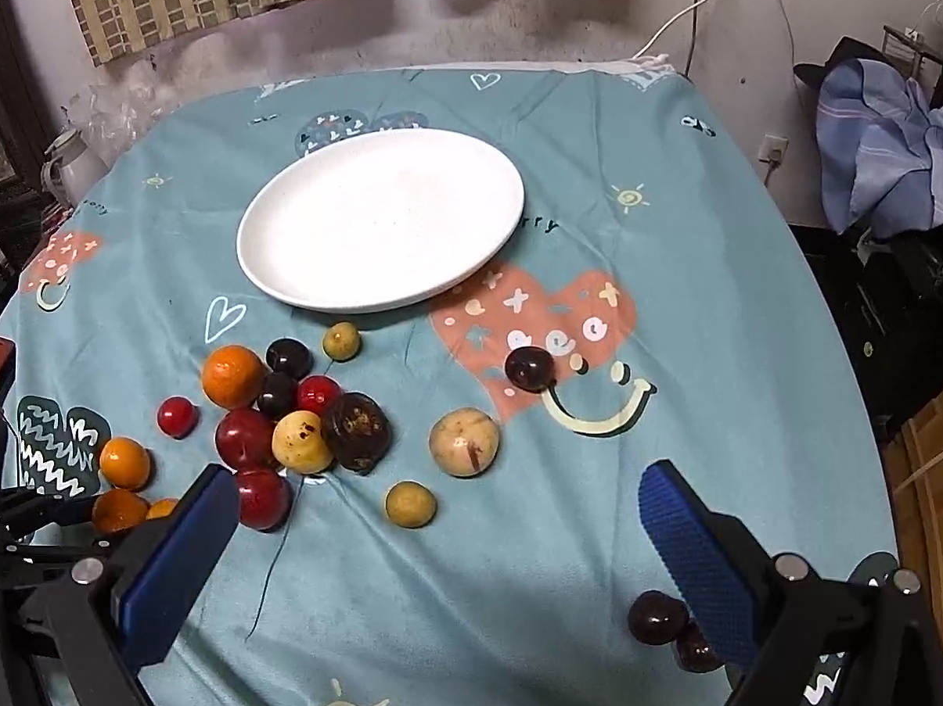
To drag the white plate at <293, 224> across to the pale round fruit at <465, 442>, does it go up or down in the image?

down

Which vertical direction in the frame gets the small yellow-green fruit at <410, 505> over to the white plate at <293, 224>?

up

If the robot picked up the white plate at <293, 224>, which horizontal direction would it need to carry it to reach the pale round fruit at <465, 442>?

right

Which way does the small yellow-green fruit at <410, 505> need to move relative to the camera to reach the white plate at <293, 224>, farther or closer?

farther

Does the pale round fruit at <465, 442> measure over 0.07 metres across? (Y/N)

N

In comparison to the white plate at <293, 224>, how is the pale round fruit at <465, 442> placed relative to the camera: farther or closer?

closer

